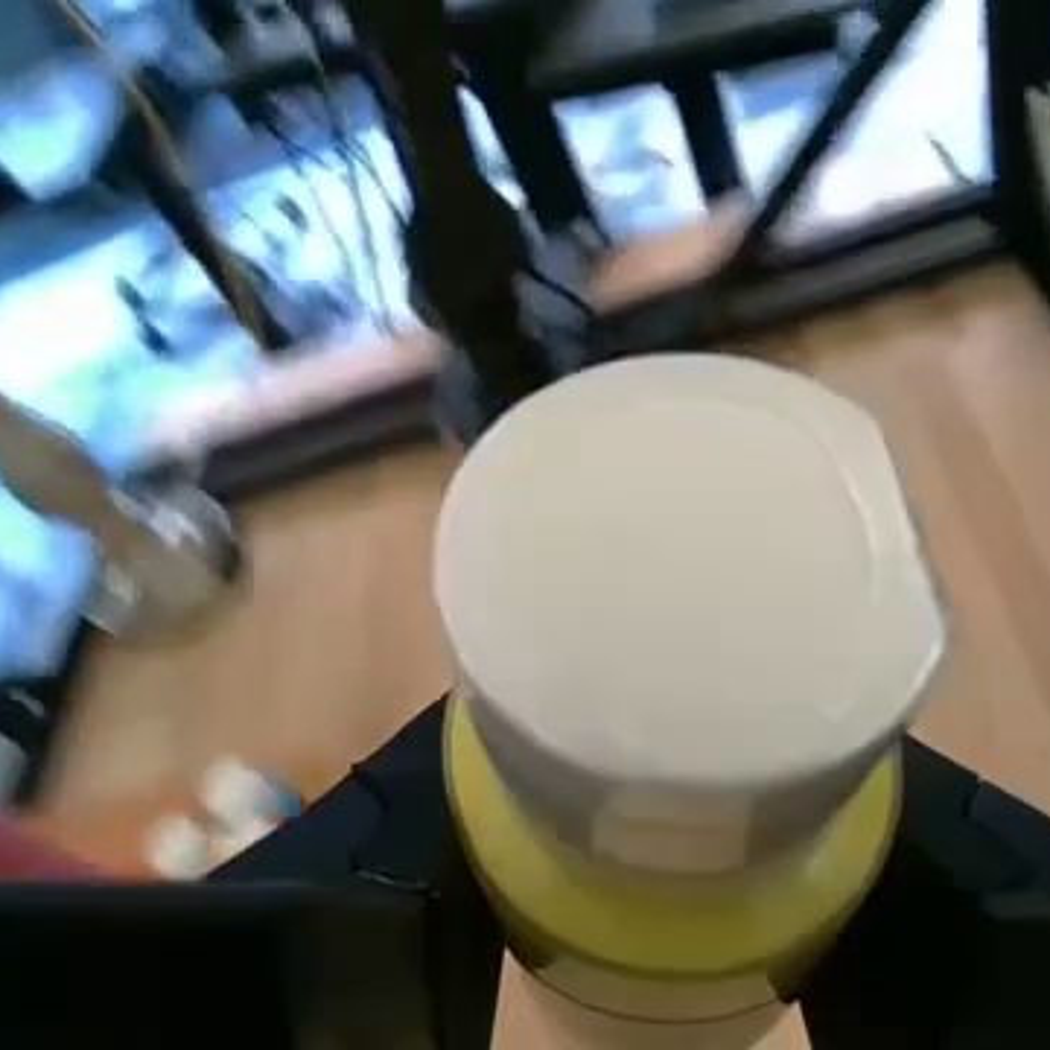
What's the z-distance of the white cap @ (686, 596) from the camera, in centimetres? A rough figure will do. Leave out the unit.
5

